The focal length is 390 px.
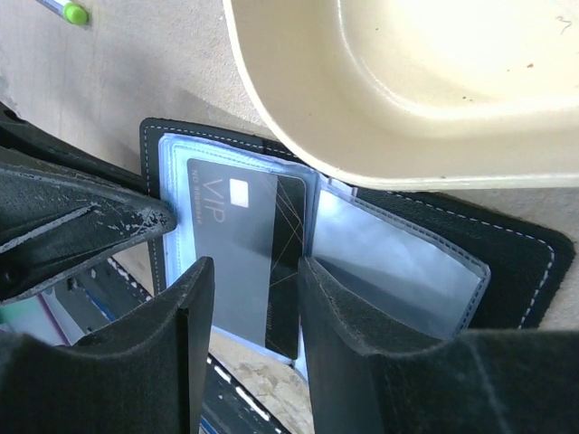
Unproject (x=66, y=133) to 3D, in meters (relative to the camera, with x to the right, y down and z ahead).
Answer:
(-0.159, -0.060, 0.269)

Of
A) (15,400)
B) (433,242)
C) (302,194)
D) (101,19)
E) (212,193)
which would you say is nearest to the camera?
(15,400)

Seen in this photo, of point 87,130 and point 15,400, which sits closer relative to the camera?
point 15,400

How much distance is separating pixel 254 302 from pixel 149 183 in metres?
0.072

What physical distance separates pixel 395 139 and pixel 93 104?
0.655ft

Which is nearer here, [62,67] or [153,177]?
[153,177]

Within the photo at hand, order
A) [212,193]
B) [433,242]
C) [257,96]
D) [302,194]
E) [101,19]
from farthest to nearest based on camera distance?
[101,19] → [212,193] → [302,194] → [433,242] → [257,96]

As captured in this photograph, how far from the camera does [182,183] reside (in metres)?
0.167

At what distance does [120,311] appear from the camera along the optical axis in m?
0.300

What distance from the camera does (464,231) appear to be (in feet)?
0.372

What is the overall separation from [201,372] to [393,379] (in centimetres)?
7.5

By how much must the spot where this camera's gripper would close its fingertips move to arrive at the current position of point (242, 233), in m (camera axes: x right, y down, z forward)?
(-0.007, -0.011, 0.012)

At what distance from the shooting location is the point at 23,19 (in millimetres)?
256

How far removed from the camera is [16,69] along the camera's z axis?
0.292 metres

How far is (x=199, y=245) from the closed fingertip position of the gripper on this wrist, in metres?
0.040

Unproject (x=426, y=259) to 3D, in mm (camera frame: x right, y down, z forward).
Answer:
(41, 13, 120)

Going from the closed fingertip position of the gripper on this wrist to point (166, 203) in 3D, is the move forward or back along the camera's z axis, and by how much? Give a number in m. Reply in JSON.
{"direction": "forward", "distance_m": 0.025}

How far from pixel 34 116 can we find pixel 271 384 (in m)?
0.273

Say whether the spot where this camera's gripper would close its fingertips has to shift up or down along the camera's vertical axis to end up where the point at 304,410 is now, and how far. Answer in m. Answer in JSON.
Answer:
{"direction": "down", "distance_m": 0.079}

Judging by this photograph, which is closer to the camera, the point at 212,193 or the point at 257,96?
the point at 257,96

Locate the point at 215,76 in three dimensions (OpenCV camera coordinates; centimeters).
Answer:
(-3.0, -5.8, 16.0)

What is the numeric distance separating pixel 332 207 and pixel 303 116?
0.145 ft

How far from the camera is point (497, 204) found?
11.0 centimetres

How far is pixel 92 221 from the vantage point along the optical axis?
15.9cm

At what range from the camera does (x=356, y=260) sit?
133 millimetres

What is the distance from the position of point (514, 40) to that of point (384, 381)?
8.8cm

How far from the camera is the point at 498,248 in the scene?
11.0cm
